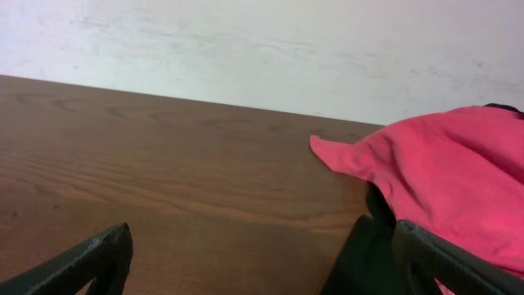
I need to move sideways to line up with the red cloth at pixel (440, 161), and the move is 8.3 inches to the right.
In the pointing direction, the distance still to close between the jaws and the red cloth at pixel (440, 161) is 8.0 inches.
